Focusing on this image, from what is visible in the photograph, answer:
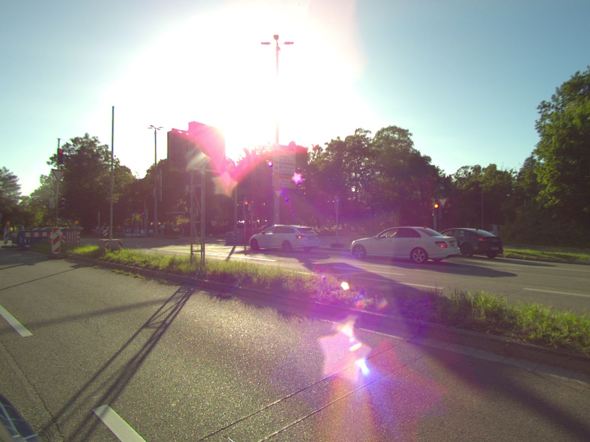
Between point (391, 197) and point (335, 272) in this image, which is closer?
point (335, 272)

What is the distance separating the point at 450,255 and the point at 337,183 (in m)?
57.5

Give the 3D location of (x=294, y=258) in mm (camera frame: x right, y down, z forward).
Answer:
(-20, 1586, 16243)

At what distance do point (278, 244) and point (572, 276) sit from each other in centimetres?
1273

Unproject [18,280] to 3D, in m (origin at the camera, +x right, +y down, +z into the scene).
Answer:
(-7.44, 1.56, 9.96)

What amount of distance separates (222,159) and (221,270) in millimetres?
3192

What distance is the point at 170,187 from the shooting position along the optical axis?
65.4 meters

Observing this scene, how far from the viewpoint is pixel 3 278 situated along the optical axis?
408 inches

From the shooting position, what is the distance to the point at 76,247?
1746 cm

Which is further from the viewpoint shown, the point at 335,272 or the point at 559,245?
the point at 559,245

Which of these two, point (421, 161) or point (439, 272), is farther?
point (421, 161)

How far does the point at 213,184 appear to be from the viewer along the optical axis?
6335cm

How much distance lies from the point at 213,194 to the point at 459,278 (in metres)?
57.8

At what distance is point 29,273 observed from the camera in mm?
11399

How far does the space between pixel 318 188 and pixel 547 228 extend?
47.6 m

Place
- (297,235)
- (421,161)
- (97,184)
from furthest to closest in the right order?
(421,161), (97,184), (297,235)

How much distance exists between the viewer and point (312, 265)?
43.1 ft

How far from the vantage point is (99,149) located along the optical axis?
2645 inches

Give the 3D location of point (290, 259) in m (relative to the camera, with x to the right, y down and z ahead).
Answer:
(-0.17, 1.58, 15.86)

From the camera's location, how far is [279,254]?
729 inches

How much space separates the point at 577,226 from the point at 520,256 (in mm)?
7790

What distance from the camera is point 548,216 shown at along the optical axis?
2895 cm

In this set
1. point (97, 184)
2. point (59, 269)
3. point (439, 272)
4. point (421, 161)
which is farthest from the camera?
point (421, 161)
